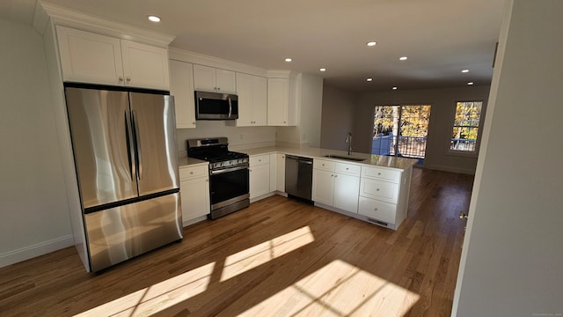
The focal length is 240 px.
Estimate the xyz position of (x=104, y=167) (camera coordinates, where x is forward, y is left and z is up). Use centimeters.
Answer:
(230, 173, -9)

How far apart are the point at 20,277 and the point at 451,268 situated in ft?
14.3

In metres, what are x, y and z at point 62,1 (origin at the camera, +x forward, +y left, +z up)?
(1.88, 1.75, 1.26)

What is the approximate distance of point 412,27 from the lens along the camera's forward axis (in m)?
2.37

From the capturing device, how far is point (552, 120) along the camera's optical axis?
2.28 feet

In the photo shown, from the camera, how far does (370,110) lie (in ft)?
27.1

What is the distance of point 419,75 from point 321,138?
296cm

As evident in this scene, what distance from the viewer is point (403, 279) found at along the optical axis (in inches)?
91.5

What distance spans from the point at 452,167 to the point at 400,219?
193 inches

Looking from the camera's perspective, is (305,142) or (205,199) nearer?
(205,199)

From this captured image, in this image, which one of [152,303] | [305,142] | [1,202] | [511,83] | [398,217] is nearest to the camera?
[511,83]

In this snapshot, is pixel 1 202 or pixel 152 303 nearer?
pixel 152 303

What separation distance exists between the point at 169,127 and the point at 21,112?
1.46 metres

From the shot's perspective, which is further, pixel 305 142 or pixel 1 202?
pixel 305 142

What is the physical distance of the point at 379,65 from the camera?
4.01 metres

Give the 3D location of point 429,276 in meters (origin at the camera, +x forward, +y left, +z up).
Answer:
(2.36, -1.49, -1.19)

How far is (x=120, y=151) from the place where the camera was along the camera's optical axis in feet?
7.77

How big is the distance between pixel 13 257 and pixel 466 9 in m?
5.02

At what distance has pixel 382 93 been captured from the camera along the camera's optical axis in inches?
314

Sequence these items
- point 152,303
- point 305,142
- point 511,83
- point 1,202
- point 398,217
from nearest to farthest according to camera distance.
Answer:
1. point 511,83
2. point 152,303
3. point 1,202
4. point 398,217
5. point 305,142

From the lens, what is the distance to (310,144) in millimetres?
5230

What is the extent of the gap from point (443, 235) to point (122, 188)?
3998 mm

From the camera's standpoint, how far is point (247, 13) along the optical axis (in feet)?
6.88
